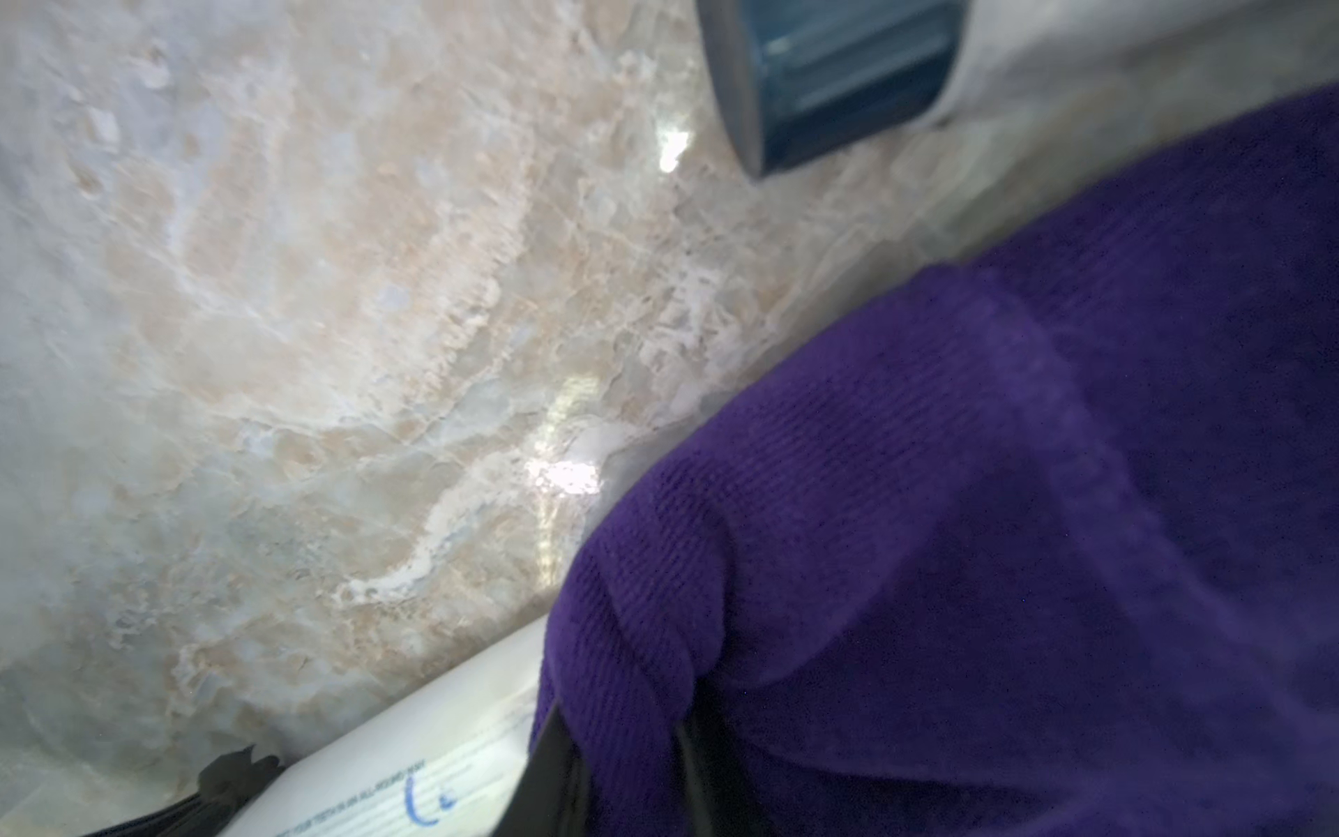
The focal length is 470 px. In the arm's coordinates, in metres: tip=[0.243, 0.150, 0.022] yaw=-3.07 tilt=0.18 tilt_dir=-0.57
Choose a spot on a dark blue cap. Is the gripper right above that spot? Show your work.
Dark blue cap: pixel (825, 88)
Where the gripper would land: (659, 630)
Error right in the picture ≈ 0.020 m
Error up in the picture ≈ 0.094 m
Picture right, in the arm's axes = (cos(yaw), sin(yaw)) = (cos(-3.07), sin(-3.07)) = (-0.997, -0.072)
Picture up, in the arm's axes = (-sin(yaw), cos(yaw)) = (0.072, -0.997)
Move = error right × picture right + error up × picture up = 0.020 × (-0.997, -0.072) + 0.094 × (0.072, -0.997) = (-0.013, -0.095) m
Goal = tip + move = (0.243, 0.150) + (-0.013, -0.095) = (0.230, 0.055) m
Distance to move = √((-0.013)² + (-0.095)²) = 0.096 m
Lined up (within 0.02 m)? 0.096 ≥ 0.02, so no
